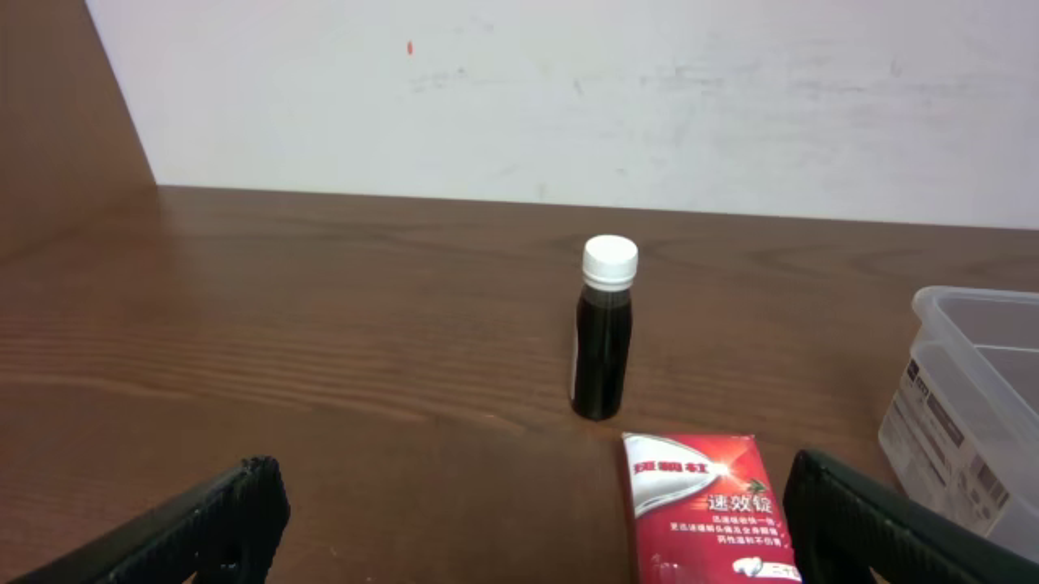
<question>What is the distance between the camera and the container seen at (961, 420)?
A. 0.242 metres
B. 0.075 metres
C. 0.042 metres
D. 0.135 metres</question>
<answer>A.</answer>
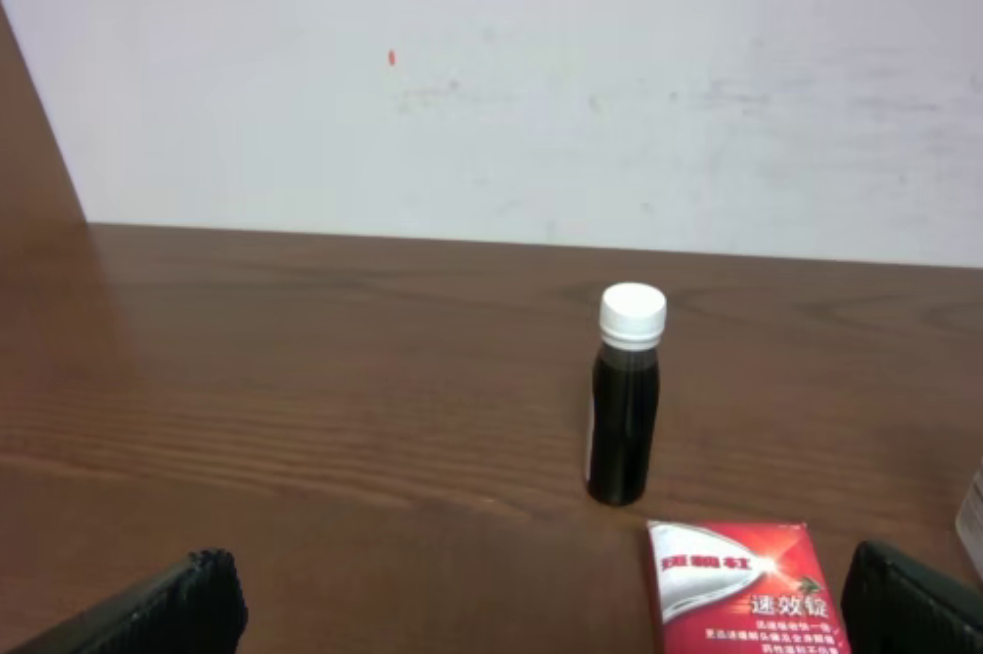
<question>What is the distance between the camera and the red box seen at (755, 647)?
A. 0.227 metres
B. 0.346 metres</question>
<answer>A.</answer>
